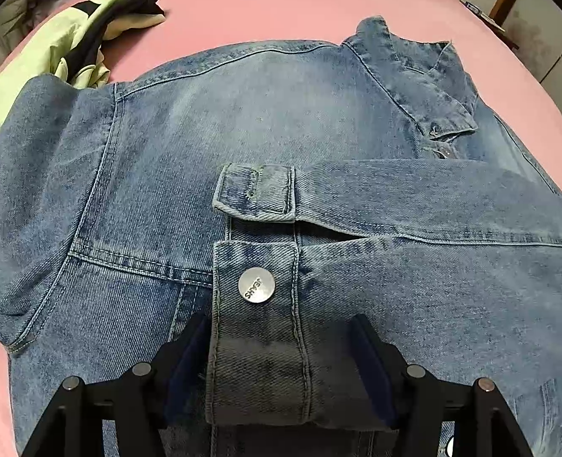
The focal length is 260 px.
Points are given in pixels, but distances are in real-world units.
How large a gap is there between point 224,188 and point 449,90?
233mm

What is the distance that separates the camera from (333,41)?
22.0 cm

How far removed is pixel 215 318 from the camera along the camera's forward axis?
0.323ft

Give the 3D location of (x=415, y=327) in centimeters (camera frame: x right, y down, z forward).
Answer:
(6.2, 4.4, 10.1)

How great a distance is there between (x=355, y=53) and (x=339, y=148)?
0.402ft

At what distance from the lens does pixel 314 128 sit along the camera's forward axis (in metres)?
0.147

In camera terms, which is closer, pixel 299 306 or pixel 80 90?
pixel 299 306

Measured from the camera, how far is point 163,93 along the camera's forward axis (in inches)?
5.95

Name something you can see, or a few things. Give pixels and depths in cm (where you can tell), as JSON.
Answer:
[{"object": "blue denim jacket", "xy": [277, 106], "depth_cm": 15.3}, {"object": "metal button", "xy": [256, 286], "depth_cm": 10.3}, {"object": "pink bed sheet", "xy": [277, 5]}]

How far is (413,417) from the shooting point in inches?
1.93

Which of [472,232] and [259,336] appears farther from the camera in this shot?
[472,232]

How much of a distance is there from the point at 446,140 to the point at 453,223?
82mm

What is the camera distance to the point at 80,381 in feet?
0.182

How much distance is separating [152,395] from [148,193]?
0.090m

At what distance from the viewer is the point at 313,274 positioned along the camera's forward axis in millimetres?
107

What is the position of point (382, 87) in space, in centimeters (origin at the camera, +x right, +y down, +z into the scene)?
(8.2, -11.6, 17.7)

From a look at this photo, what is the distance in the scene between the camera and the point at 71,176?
10.9cm
